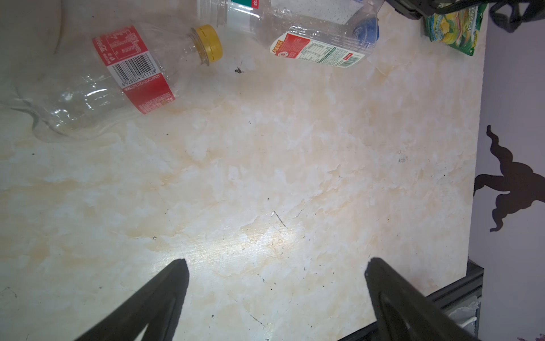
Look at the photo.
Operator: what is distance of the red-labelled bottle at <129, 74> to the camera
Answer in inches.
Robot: 5.8 inches.
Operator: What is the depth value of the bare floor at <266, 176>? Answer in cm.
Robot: 26.0 centimetres.
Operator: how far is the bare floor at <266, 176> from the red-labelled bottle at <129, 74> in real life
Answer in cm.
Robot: 17.2 centimetres.
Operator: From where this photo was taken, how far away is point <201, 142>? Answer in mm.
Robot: 226 millimetres.
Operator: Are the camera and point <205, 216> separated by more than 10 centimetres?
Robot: Yes.
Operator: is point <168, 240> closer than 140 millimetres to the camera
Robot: No.
